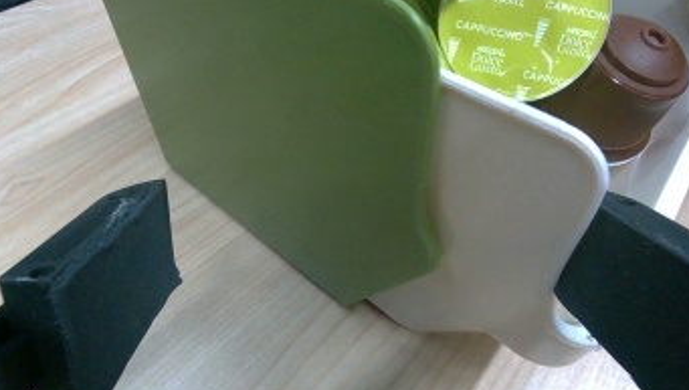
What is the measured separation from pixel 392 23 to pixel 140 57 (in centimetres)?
12.2

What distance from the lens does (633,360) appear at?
70mm

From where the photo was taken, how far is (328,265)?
0.524 feet

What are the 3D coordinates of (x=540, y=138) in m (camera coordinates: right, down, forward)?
(0.031, -0.009, 0.070)

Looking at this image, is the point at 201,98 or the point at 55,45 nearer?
the point at 201,98

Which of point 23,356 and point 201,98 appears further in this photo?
point 201,98

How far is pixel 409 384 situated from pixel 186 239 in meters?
0.11

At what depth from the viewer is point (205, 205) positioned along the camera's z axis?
20.7cm

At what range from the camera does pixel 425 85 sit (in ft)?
0.27

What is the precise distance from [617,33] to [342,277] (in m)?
0.12

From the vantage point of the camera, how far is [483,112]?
0.07 metres

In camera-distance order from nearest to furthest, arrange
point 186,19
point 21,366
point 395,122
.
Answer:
point 21,366 → point 395,122 → point 186,19

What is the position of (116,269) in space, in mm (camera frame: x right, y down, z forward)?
(-38, 13, 71)

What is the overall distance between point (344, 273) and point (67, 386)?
0.10 m

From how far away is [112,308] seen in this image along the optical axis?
0.232 ft

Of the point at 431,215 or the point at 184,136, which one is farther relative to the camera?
the point at 184,136

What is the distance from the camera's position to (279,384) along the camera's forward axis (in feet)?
0.52

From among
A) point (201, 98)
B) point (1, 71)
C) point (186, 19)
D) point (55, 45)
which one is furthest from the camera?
point (55, 45)

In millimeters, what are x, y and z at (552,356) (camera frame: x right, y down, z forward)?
(48, 38, 105)

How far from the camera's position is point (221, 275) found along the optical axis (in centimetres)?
18.4

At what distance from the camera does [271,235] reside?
7.11 inches

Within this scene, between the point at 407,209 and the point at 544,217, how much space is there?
0.04 m

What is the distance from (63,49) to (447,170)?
30.5 cm
